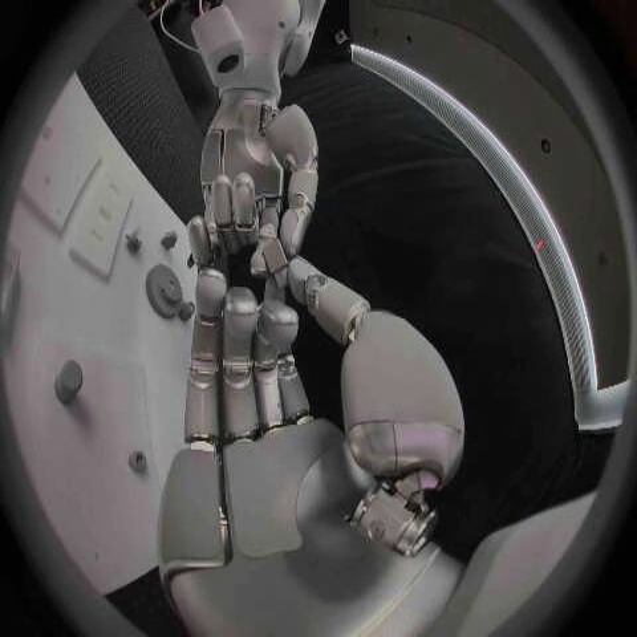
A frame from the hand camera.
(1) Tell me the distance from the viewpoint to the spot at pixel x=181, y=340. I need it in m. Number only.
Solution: 0.210
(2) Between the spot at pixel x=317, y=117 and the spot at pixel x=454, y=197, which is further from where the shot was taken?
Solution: spot at pixel x=317, y=117
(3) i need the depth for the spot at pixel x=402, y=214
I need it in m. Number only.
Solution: 0.746
